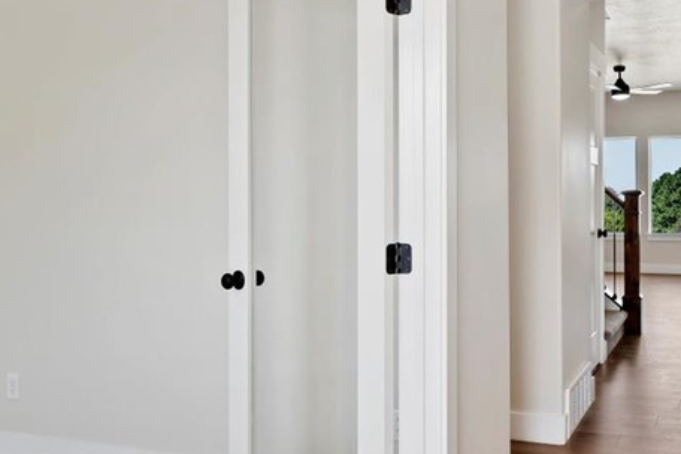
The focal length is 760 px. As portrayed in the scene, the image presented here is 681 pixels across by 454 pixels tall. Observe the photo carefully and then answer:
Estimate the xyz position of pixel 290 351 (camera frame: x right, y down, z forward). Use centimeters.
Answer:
(-15, 41, 264)

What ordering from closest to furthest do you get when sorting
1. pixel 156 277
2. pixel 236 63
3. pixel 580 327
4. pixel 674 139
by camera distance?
pixel 236 63 → pixel 156 277 → pixel 580 327 → pixel 674 139

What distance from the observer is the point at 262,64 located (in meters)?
2.64

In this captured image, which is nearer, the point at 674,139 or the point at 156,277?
the point at 156,277

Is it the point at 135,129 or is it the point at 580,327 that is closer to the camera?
the point at 135,129

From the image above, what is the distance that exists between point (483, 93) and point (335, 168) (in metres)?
0.55

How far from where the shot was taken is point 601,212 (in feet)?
17.9

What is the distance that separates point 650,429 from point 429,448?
84.2 inches

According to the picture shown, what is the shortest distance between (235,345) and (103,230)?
1.08 metres

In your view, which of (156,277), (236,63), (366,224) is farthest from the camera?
(156,277)

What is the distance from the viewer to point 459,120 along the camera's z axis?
88.1 inches

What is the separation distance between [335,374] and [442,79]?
101 centimetres

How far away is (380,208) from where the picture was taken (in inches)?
86.2

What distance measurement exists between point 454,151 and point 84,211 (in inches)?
78.1

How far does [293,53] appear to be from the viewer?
8.39ft

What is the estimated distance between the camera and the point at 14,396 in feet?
12.3

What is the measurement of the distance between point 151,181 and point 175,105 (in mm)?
339

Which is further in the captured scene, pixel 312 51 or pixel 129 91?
pixel 129 91

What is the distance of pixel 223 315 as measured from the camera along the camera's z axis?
10.7 feet

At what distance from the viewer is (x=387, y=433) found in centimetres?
221

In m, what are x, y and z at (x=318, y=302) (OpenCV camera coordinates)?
(-0.06, 0.24, 2.54)

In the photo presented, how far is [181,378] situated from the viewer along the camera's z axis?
3.34 meters

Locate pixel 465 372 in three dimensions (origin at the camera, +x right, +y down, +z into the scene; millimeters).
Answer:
(391, 447, 2332)
